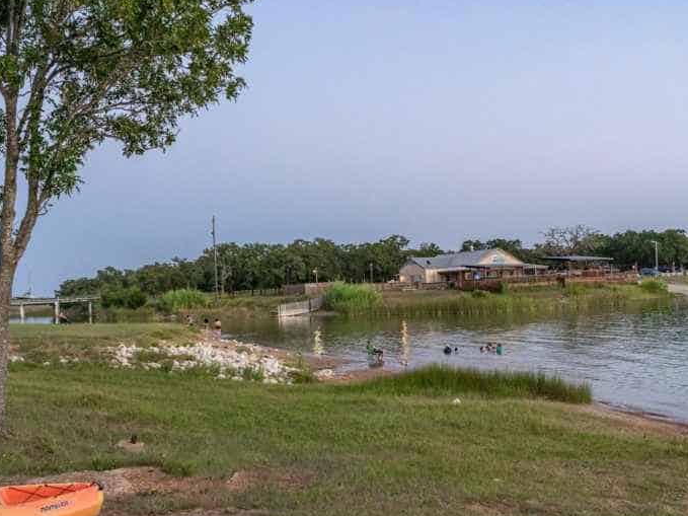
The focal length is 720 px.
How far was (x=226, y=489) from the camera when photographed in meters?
7.47

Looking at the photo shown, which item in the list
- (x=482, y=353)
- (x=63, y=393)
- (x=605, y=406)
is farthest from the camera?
(x=482, y=353)

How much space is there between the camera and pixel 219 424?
11267 mm

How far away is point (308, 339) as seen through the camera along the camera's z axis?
42.5 m

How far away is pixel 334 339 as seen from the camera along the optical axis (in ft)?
138

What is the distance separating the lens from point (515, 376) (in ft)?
60.1

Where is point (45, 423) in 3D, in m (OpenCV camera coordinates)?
(-4.30, 2.38, 10.16)

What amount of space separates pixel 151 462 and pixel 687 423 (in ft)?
40.1

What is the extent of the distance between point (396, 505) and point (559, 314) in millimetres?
50257

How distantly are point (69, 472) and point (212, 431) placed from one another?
2.96 m

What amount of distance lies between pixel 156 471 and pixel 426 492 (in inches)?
121

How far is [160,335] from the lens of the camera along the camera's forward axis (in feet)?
98.1

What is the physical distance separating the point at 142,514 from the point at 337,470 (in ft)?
8.01

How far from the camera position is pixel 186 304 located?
74.5 meters

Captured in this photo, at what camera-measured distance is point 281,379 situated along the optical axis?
2024 centimetres

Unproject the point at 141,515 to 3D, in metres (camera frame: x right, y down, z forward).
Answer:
(-1.91, 2.42, 6.67)

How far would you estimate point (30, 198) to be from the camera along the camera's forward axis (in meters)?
8.95

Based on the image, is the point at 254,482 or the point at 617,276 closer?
the point at 254,482

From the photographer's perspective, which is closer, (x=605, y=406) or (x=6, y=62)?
(x=6, y=62)

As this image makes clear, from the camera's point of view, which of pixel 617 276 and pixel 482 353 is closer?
pixel 482 353

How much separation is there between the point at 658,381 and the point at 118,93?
61.0 ft

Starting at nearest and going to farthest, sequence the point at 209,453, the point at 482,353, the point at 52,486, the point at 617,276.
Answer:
1. the point at 52,486
2. the point at 209,453
3. the point at 482,353
4. the point at 617,276

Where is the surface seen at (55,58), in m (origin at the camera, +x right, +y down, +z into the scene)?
(-3.81, -2.63, 9.31)
